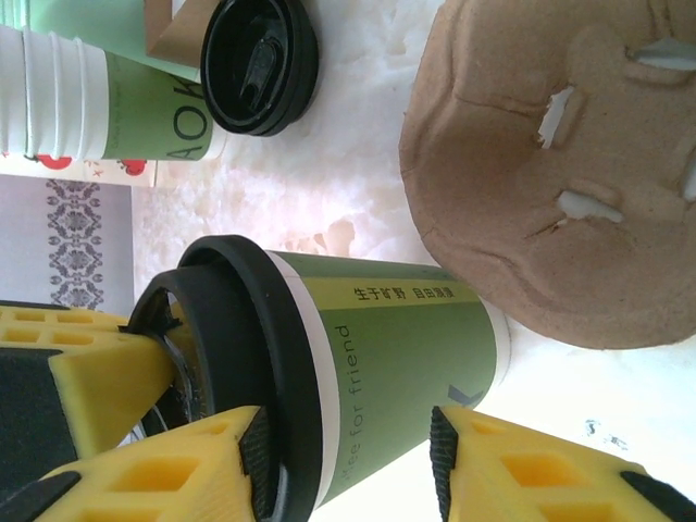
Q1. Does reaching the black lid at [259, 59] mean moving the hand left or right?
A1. My answer: left.

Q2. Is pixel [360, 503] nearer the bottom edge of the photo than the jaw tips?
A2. Yes.

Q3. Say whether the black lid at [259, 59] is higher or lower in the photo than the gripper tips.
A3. The black lid at [259, 59] is higher in the photo.

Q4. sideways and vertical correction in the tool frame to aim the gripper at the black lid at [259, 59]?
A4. Go 5.8 centimetres left and 7.3 centimetres up.

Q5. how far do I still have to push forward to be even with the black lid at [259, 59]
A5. 24.0 centimetres ahead.

